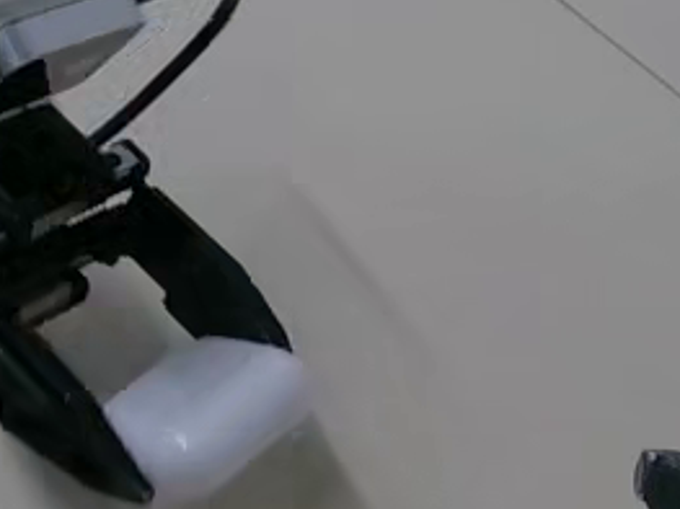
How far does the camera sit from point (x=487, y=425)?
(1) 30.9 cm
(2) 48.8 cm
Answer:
1
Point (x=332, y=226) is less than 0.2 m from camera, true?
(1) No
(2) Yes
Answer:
1
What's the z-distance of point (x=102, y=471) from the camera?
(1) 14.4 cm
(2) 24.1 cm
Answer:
2
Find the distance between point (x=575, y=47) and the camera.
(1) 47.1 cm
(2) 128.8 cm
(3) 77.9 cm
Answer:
1
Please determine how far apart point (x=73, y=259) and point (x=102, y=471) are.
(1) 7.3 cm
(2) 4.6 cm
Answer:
1
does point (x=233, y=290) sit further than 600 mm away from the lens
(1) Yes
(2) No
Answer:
2
